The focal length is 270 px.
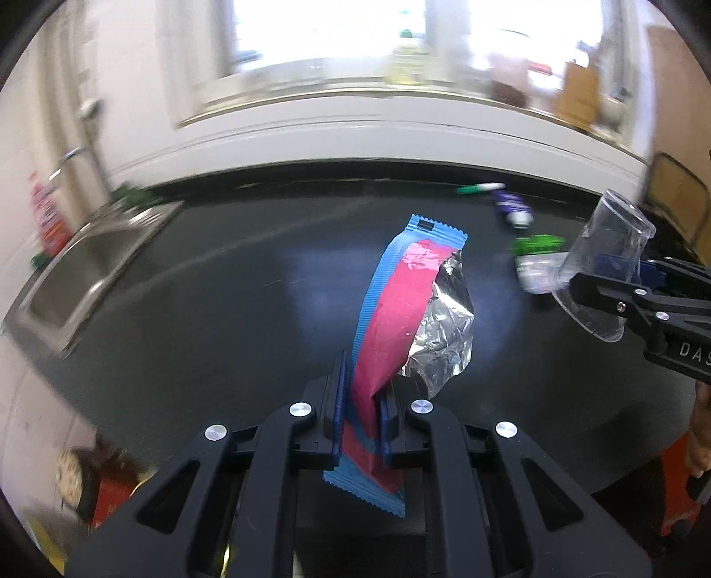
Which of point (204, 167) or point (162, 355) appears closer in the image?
point (162, 355)

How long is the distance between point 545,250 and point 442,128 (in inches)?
11.12

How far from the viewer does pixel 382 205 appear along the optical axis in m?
0.41

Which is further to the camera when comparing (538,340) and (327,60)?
(327,60)

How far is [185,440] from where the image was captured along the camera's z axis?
166 mm

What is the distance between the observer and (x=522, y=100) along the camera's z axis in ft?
1.14

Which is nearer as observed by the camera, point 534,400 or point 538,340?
point 534,400

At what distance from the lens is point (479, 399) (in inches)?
7.43

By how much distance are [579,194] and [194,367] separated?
0.72 meters

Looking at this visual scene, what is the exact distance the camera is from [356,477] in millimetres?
93

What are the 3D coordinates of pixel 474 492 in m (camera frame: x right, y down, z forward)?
(0.027, 0.046, 0.045)

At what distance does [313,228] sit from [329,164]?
0.18m

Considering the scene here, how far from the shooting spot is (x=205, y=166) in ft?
1.60

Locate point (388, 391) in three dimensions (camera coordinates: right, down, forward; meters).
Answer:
(0.011, 0.036, 0.091)

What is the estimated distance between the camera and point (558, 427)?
159 millimetres

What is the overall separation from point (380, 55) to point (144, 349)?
0.60 meters

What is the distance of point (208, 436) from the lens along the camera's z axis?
2.46 inches
